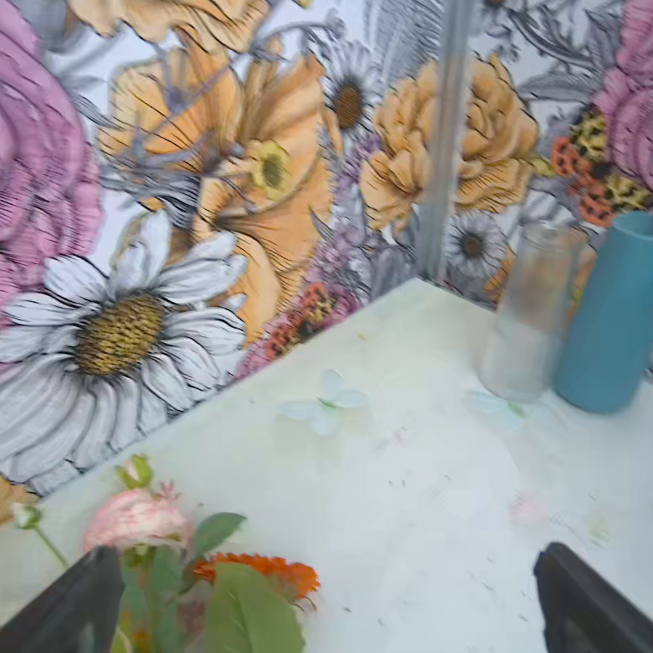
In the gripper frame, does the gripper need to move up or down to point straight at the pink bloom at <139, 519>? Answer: down
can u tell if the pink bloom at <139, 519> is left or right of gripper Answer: left
